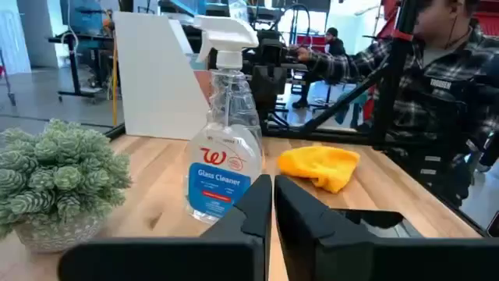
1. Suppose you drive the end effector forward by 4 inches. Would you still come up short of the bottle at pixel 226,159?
Yep
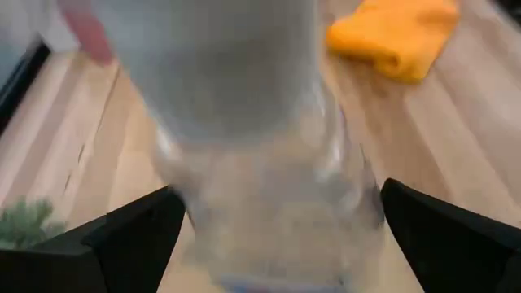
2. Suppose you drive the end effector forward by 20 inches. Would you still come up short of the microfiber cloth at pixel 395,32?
Nope
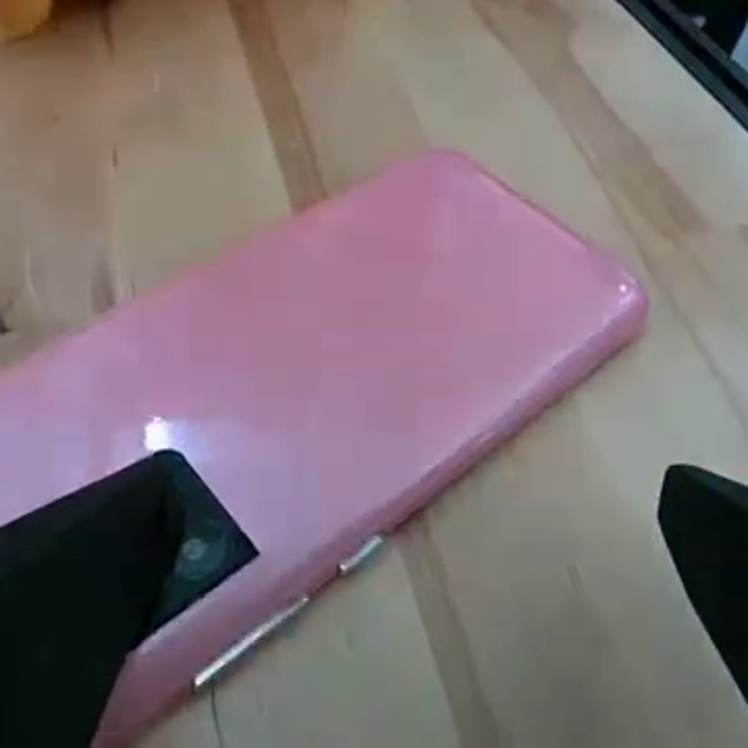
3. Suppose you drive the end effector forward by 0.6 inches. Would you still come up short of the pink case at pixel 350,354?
Yep
